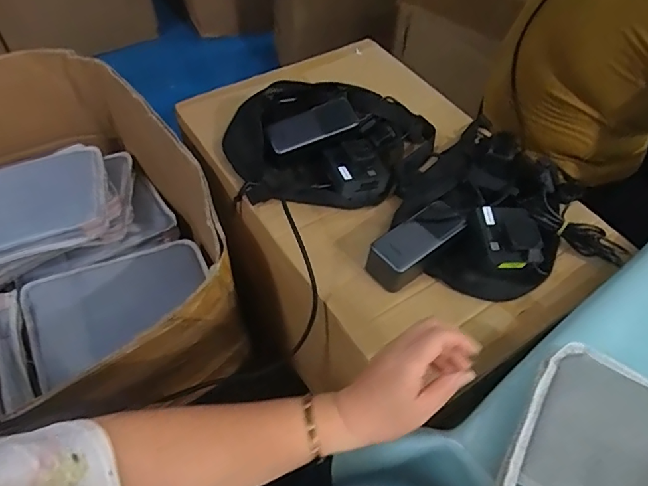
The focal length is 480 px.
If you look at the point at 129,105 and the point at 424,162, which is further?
the point at 129,105

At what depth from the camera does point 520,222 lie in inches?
22.91

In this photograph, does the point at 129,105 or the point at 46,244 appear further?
the point at 129,105

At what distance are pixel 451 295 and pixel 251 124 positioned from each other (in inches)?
14.19

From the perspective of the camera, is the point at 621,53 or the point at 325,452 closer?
the point at 325,452

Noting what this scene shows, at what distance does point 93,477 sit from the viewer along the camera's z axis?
1.066 feet

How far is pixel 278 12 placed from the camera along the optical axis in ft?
5.367

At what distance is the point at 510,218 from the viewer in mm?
588

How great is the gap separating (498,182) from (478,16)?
3.040 feet

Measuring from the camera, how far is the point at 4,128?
0.934m

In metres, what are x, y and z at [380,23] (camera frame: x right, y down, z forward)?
(0.207, -0.799, 1.730)

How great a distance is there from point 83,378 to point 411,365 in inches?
13.97

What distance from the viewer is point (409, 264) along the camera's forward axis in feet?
1.820

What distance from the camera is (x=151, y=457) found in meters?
0.376

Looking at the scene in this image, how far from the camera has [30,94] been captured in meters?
0.890

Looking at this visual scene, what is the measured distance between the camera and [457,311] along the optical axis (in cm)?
57.4

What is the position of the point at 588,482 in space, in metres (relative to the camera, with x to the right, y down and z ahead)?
(0.223, 0.202, 0.400)

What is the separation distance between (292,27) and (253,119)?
118.6cm

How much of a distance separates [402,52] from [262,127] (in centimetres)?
97.1

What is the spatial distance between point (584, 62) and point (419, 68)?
82.3 cm

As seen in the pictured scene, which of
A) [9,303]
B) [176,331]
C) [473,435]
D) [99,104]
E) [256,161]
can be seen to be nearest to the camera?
[473,435]

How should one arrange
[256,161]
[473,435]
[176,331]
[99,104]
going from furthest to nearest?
[99,104]
[256,161]
[176,331]
[473,435]

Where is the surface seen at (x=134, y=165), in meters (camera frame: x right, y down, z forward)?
(-0.397, -0.162, 0.995)
